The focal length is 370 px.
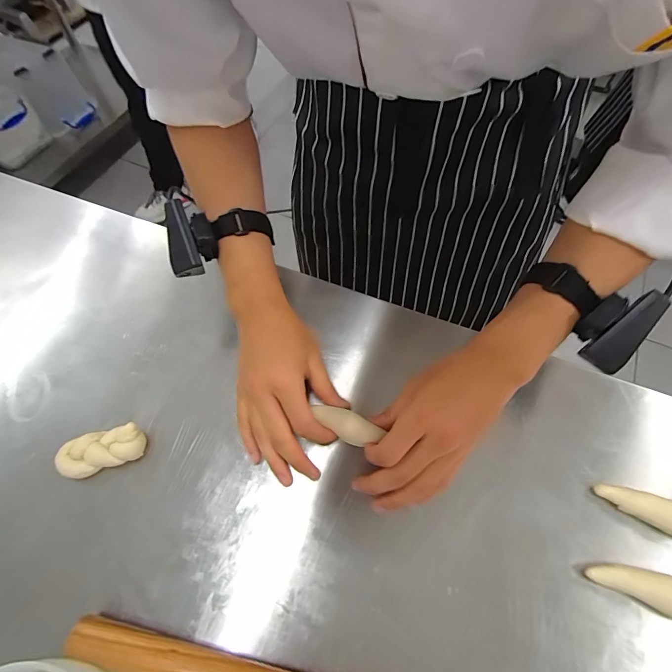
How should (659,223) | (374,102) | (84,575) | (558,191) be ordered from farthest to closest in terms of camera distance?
(558,191), (374,102), (84,575), (659,223)

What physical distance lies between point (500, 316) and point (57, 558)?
0.442 m

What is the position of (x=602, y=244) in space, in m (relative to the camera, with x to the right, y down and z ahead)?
(0.215, -0.073, 0.296)

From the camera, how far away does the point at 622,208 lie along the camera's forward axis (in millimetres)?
283

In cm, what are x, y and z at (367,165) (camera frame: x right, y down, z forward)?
(4.3, -23.0, 49.7)

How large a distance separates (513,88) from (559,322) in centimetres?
28.3

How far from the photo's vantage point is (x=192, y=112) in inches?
13.41

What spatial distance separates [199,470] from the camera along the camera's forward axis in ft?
1.157

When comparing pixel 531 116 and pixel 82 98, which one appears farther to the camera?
pixel 82 98

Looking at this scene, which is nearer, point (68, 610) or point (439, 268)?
point (68, 610)

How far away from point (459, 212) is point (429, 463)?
39.7 cm

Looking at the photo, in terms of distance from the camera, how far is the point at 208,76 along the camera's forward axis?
32.4 centimetres

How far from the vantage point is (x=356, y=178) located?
0.516 m

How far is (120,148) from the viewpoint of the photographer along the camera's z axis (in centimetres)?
151.5

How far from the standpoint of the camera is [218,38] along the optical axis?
11.87 inches

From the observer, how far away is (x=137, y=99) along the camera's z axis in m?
1.135

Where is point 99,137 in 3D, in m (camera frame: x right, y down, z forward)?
(-0.931, -0.782, 1.443)

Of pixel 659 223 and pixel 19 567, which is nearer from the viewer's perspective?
pixel 659 223

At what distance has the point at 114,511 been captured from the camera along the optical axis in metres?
0.339

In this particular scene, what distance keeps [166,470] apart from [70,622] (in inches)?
4.85

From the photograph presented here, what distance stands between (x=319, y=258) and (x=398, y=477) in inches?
18.19

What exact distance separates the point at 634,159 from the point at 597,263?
84mm

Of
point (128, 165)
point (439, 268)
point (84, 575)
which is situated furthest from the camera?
point (128, 165)
